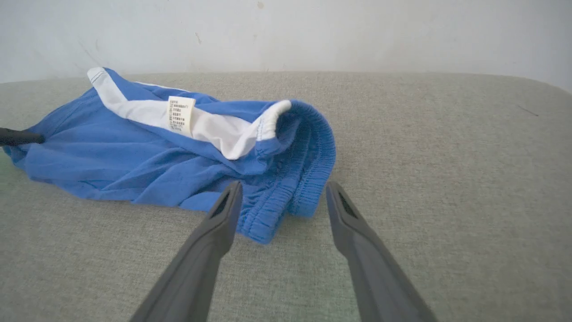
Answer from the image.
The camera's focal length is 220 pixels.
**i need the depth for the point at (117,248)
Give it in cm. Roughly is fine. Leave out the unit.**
15

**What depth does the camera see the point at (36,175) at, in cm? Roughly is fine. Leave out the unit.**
18

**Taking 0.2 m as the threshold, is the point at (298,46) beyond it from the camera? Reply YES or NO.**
YES

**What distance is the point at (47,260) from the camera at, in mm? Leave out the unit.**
146

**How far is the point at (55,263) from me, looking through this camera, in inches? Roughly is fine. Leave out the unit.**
6

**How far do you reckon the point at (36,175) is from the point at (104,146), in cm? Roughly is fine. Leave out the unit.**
6

